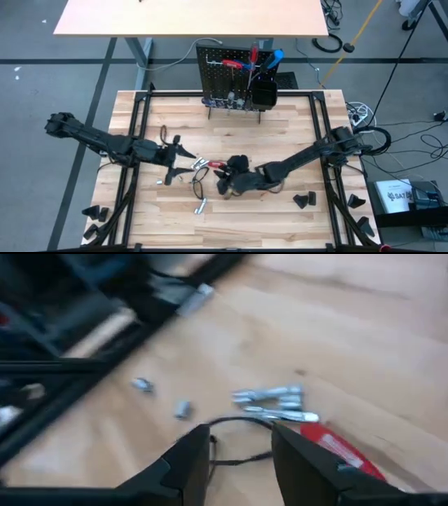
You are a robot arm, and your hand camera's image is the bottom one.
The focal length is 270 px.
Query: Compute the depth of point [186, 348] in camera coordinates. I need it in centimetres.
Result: Point [186, 348] sits about 39.6 cm away.
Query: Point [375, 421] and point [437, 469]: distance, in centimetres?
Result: My estimate is 5.2 cm.
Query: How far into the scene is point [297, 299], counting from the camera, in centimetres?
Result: Looks like 36.2 cm.
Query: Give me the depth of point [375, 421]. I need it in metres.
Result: The camera is 0.221 m from point [375, 421].
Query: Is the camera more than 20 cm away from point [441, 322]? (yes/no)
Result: Yes
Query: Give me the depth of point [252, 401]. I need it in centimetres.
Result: Depth: 27.2 cm.
